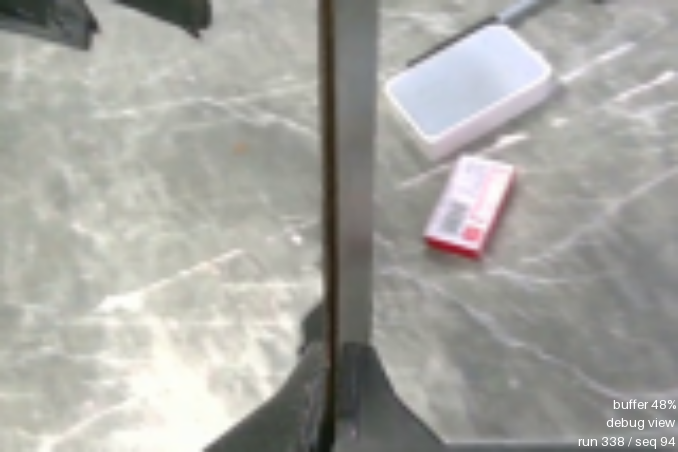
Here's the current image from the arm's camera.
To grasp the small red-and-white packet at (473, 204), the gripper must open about 40 millimetres.
